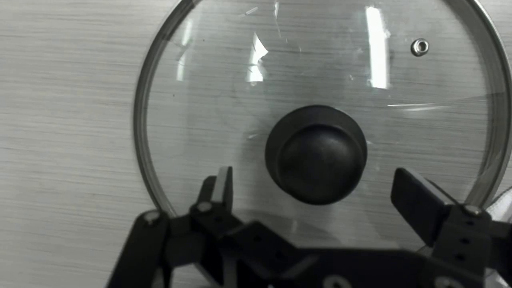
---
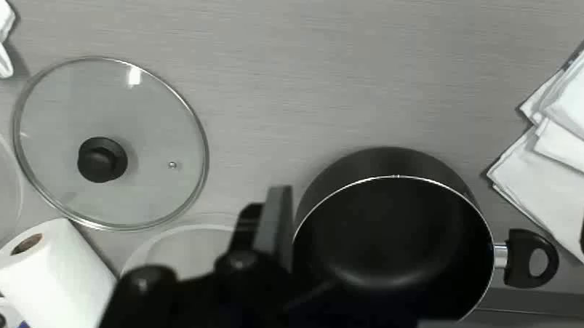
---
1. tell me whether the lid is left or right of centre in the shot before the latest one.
Right
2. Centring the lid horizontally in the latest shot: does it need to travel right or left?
Right
